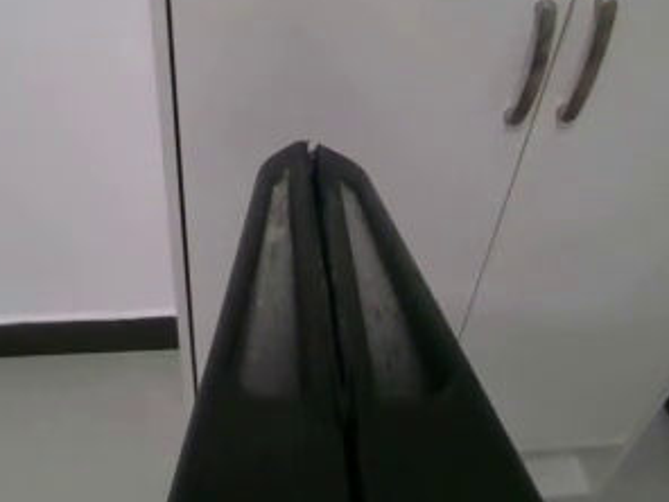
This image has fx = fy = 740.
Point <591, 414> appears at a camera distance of 95 cm.
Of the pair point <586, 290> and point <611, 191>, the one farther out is point <586, 290>.
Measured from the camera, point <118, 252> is 104 cm away.
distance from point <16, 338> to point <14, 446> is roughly 17 cm
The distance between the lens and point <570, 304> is 77 cm.
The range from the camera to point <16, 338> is 113 cm.
